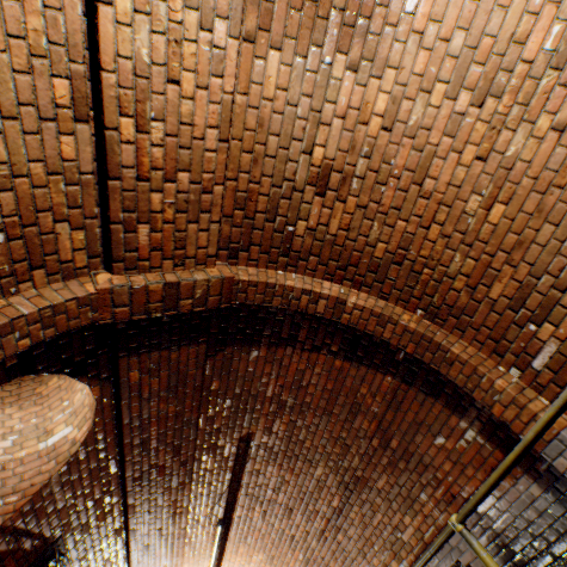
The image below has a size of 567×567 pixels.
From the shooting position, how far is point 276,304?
3.63 metres

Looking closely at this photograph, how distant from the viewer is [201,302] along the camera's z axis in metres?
3.39

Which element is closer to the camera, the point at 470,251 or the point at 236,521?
the point at 470,251

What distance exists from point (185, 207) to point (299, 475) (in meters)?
4.06

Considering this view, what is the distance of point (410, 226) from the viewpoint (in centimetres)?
323

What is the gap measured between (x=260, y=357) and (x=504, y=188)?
9.34 ft

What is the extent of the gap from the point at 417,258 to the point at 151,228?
2.19 metres

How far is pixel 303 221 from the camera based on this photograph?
3433 millimetres

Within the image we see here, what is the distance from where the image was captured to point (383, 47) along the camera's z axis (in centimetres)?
275

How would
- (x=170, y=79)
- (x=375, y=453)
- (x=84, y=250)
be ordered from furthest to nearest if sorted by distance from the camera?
(x=375, y=453) → (x=84, y=250) → (x=170, y=79)

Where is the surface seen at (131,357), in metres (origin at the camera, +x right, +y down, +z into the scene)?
(-1.36, 0.68, 3.53)

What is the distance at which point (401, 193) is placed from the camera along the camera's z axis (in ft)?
10.4

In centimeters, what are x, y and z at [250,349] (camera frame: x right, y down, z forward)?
(-36, 73, 418)

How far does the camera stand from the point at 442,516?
3.73 m

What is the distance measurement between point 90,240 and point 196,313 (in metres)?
1.09

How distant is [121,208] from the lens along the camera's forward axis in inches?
110

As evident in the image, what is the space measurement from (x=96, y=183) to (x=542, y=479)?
4.05 meters

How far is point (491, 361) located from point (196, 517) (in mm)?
5181

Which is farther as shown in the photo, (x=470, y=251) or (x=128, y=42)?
(x=470, y=251)

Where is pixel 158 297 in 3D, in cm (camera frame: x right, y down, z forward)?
(-100, 13, 316)

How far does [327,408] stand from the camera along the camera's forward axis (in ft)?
14.6

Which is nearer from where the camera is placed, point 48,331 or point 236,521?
point 48,331

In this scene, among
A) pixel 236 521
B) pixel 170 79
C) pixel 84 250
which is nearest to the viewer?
pixel 170 79
